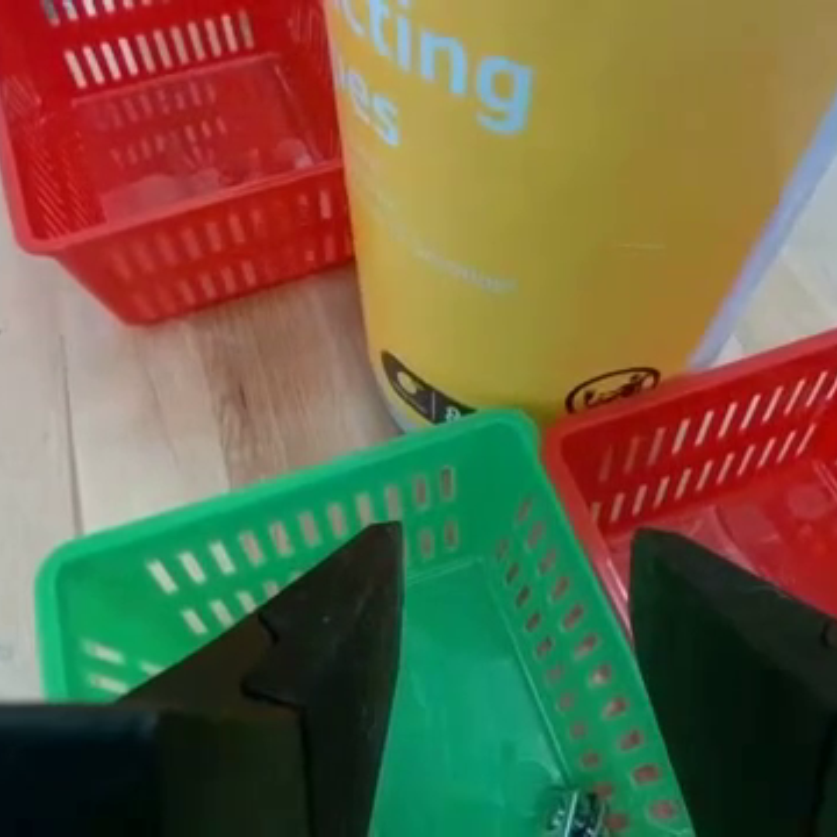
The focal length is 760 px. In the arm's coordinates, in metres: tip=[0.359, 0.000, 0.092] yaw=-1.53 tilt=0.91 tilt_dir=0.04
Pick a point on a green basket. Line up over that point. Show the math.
Green basket: pixel (456, 640)
Going straight down, the gripper lands at: (483, 697)
Error right in the picture ≈ -0.007 m
Error up in the picture ≈ 0.014 m
Picture right, in the arm's axes = (cos(yaw), sin(yaw)) = (cos(-1.53), sin(-1.53)) = (0.041, -0.999)
Picture up, in the arm's axes = (-sin(yaw), cos(yaw)) = (0.999, 0.041)
Move = error right * picture right + error up * picture up = -0.007 * (0.041, -0.999) + 0.014 * (0.999, 0.041) = (0.014, 0.008) m
New position = tip + move = (0.359, 0.000) + (0.014, 0.008) = (0.373, 0.008) m
Length of the move = sqrt(0.014^2 + 0.008^2) = 0.016 m
Lined up before moving (within 0.02 m)? 0.016 < 0.02, so yes
